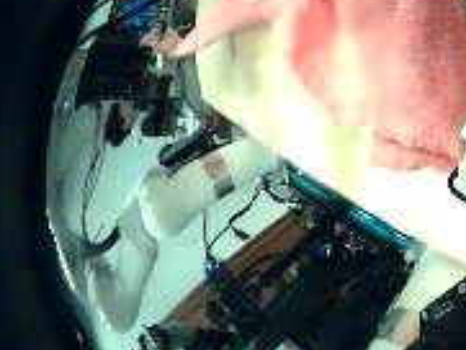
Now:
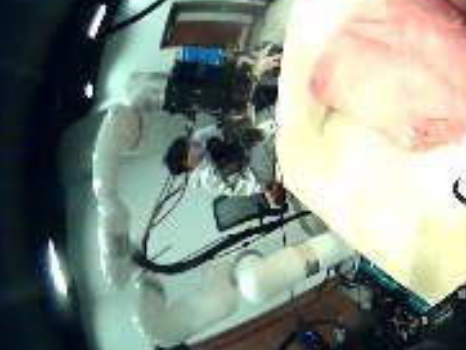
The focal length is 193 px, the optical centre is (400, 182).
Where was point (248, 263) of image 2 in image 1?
[152, 189]
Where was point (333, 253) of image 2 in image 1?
[249, 161]
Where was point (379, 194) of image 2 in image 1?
[282, 51]
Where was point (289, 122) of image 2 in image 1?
[205, 22]
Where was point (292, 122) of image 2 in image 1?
[207, 20]
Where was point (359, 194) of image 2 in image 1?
[262, 64]
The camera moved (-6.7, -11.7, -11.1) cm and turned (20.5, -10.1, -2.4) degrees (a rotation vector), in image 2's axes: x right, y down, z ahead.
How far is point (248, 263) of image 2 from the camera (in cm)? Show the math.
Match in image 1: (152, 189)
Lens distortion: too large to triangulate
Estimated depth: about 35.0 cm
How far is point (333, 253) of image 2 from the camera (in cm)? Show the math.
Match in image 1: (249, 161)
Lens distortion: too large to triangulate
Estimated depth: about 48.8 cm
